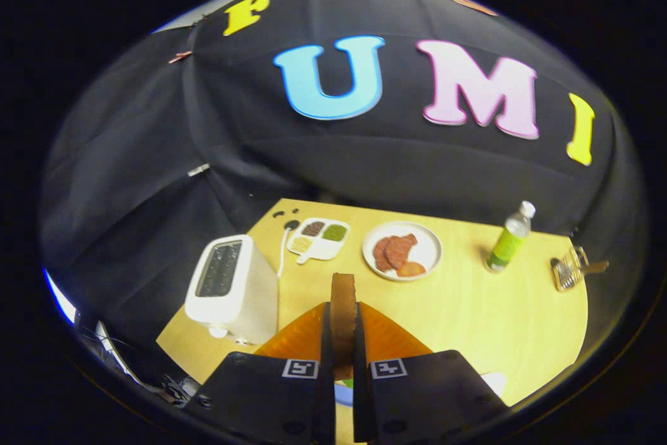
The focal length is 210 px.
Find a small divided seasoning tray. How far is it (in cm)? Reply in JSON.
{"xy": [318, 237], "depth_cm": 60.0}
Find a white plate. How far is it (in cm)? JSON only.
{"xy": [426, 251], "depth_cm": 51.4}
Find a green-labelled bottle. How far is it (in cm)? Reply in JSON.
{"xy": [516, 226], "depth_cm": 33.3}
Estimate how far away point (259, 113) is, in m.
0.596
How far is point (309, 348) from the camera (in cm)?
8.4
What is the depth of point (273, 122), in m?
0.612
